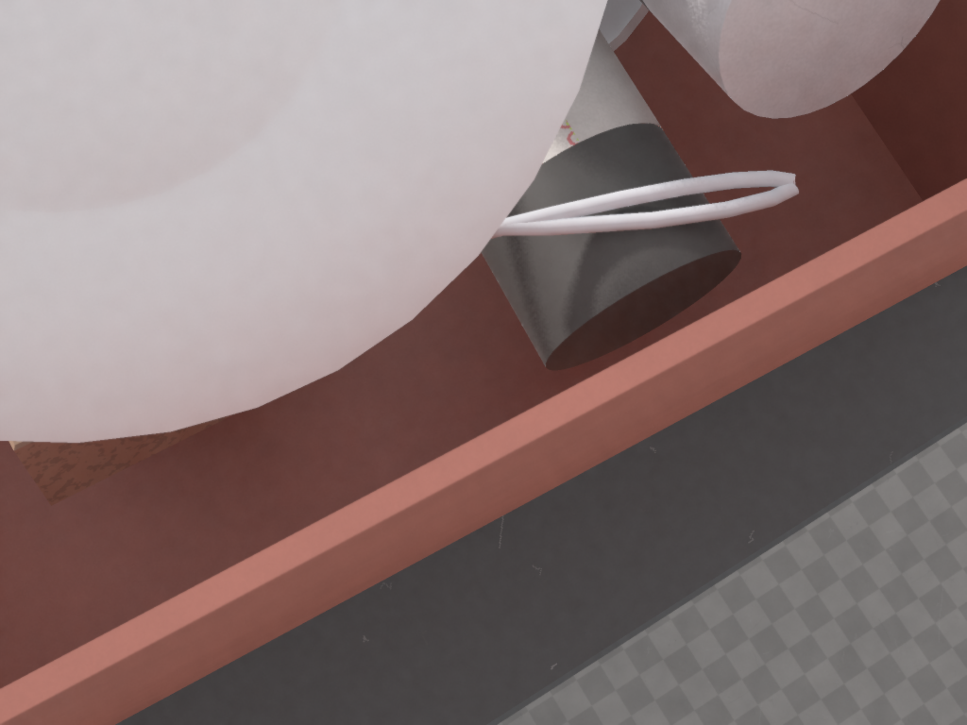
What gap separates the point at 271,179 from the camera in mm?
214

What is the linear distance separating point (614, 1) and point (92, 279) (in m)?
0.210

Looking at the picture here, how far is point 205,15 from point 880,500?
43.86 inches

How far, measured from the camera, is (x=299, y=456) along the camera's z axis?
32.2cm

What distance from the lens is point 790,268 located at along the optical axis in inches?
13.21

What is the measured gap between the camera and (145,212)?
21.5cm

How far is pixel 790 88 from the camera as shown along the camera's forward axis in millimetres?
226

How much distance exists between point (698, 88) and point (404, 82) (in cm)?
17.7

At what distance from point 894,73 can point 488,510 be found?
0.659 ft

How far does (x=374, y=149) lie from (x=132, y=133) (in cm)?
5.2

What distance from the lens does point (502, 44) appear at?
20.2 cm

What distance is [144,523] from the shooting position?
31.7 centimetres

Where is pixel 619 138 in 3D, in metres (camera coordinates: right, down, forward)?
(0.034, -0.056, 0.245)

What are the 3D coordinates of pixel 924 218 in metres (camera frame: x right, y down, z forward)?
(0.074, -0.024, 0.163)

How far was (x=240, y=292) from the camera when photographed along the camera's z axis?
21.9cm

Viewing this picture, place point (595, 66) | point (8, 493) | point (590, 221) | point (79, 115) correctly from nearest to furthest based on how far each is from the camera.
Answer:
point (79, 115), point (590, 221), point (595, 66), point (8, 493)

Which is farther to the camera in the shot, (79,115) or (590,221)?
(590,221)

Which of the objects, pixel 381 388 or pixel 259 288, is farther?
pixel 381 388

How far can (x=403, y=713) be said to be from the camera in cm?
30.7

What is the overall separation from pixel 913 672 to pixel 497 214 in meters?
1.091

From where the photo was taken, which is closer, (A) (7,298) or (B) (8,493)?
(A) (7,298)

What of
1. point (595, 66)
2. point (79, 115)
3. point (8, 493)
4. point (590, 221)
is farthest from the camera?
point (8, 493)

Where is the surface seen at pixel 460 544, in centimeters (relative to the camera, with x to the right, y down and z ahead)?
(-0.8, 6.0, 31.8)
